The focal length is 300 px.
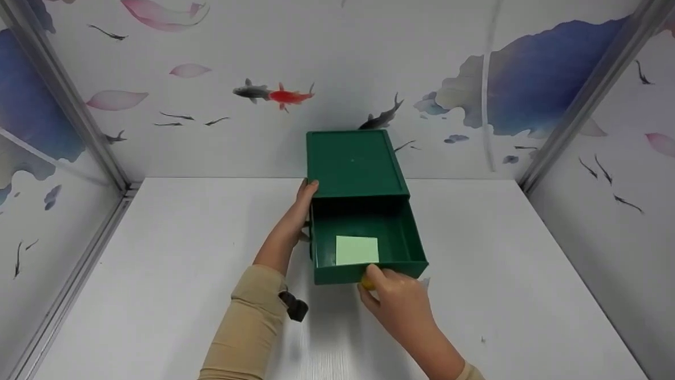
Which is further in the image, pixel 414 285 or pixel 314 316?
pixel 314 316

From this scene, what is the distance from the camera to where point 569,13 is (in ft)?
2.10

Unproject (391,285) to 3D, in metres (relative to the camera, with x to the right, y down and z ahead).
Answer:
(0.074, 0.133, 0.427)

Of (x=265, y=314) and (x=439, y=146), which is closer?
(x=265, y=314)

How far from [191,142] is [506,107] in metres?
0.82

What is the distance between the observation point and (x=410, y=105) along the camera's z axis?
2.509 ft

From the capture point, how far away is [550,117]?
0.80 metres

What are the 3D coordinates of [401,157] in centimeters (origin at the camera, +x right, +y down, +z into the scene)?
(18.0, -9.3, 86.7)

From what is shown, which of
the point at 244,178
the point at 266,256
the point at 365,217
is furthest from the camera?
the point at 244,178

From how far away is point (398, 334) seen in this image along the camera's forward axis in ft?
1.37

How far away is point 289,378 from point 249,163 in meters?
0.52

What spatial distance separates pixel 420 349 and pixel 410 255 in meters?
0.18

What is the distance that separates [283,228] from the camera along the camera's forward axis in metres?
0.51

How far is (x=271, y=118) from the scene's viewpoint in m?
0.76

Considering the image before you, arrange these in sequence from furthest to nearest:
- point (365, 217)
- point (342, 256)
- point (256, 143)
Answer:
1. point (256, 143)
2. point (365, 217)
3. point (342, 256)

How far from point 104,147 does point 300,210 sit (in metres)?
0.60

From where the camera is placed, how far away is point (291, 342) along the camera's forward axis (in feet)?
1.90

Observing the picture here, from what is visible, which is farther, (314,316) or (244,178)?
(244,178)

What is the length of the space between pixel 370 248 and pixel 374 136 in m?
0.26

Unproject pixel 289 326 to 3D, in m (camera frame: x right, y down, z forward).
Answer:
(-0.094, 0.271, 0.596)

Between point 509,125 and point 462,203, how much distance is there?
0.766 ft

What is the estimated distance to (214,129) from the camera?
76.8 cm

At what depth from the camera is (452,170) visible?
0.91 meters
